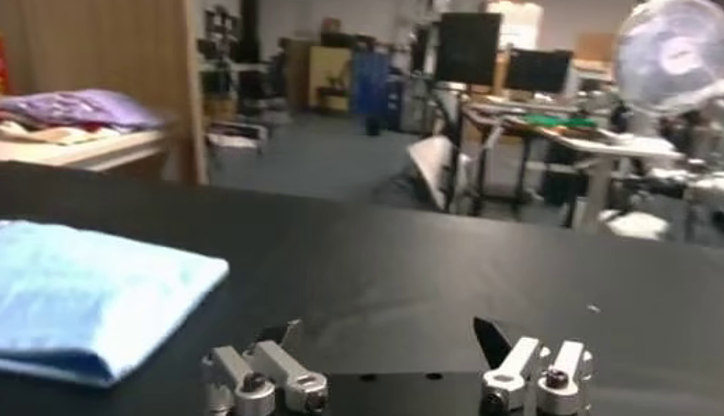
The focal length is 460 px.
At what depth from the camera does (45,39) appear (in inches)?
54.81

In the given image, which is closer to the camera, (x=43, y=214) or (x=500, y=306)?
(x=500, y=306)

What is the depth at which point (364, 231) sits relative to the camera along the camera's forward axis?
0.607 metres

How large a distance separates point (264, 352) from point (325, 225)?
442 mm

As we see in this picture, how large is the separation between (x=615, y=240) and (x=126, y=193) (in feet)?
2.334

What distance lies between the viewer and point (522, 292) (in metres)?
0.471

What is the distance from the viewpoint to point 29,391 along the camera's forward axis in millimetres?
297

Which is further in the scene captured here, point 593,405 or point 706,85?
point 706,85

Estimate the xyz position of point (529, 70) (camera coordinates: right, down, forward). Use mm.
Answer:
(773, -633, 2121)

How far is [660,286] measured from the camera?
50.1cm

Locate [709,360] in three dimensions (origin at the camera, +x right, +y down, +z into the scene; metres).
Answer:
(0.293, 0.128, 0.375)

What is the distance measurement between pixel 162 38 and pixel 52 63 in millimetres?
355

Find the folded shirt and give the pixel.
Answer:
[52,299]

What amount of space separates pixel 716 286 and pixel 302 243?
0.480m

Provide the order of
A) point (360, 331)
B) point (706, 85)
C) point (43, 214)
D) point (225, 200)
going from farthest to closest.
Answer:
point (706, 85)
point (225, 200)
point (43, 214)
point (360, 331)

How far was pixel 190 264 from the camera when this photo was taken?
42.8cm

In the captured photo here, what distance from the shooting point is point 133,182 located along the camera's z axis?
747mm

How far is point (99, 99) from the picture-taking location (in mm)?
1040
